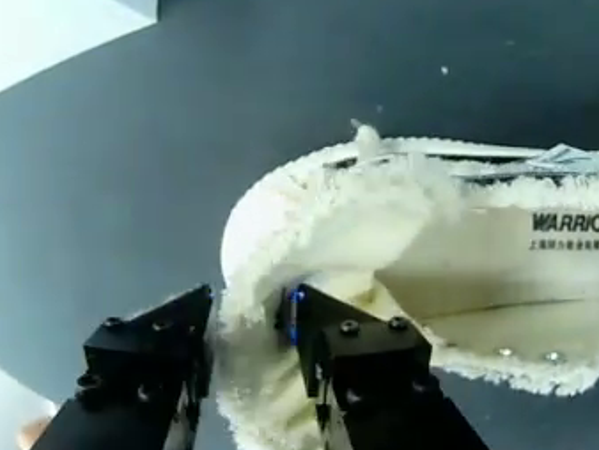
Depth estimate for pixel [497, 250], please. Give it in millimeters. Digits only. 170
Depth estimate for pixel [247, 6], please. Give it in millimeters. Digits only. 213
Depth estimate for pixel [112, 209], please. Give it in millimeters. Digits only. 262
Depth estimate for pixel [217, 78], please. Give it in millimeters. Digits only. 225
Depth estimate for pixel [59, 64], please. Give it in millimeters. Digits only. 267
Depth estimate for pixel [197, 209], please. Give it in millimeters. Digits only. 239
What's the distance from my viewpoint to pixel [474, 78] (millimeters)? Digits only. 181
